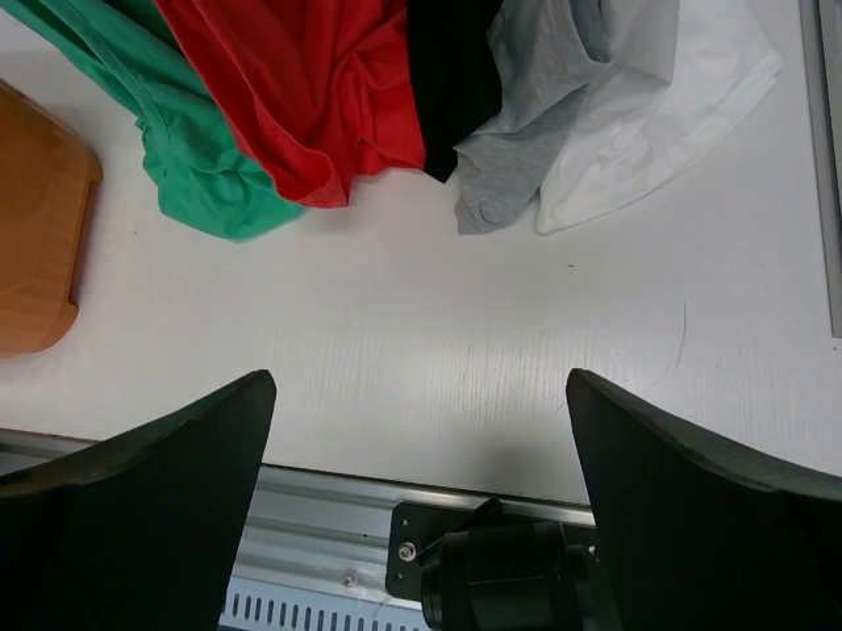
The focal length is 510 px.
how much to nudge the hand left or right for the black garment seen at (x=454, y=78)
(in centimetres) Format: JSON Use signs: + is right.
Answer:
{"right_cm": 2.4}
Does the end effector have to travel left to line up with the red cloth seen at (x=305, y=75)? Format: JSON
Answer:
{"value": true}
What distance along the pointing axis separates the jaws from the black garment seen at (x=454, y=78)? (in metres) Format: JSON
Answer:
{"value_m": 0.280}
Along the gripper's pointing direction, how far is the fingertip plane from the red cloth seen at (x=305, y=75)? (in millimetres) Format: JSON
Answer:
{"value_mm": 301}
